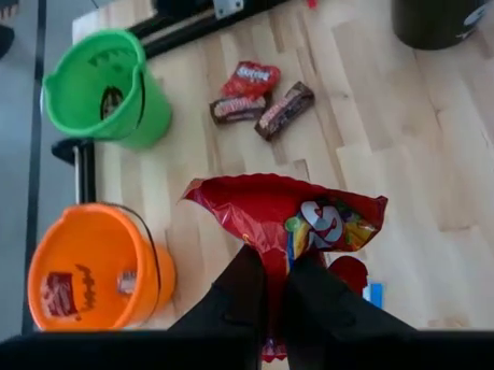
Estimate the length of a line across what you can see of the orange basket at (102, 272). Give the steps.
True span ~ 17.7 cm
Edge pixels: (30, 268), (172, 264)
Apparent span = sqrt((172 - 30)**2 + (268 - 264)**2) = 142 px
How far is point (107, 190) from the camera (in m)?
0.596
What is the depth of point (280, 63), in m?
0.546
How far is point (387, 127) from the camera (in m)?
0.465
